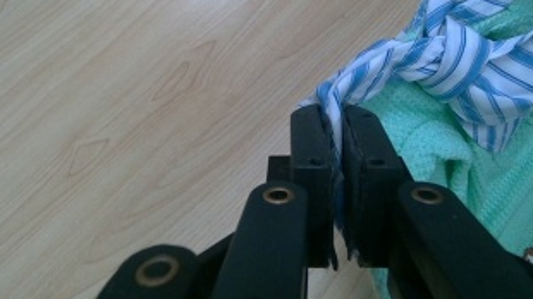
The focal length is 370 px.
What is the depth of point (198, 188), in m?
0.221
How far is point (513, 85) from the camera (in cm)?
10.5
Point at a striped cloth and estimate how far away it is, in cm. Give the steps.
Position in the image: (496, 78)
Endpoints: (413, 20), (521, 119)
Size in the image = √((521 - 413)² + (119 - 20)²) = 147 px
Physical size ≈ 4.2 cm
Distance = focal length × physical size / size in the image = 370 × 4.2 / 147 = 10.6 cm
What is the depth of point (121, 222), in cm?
21.4
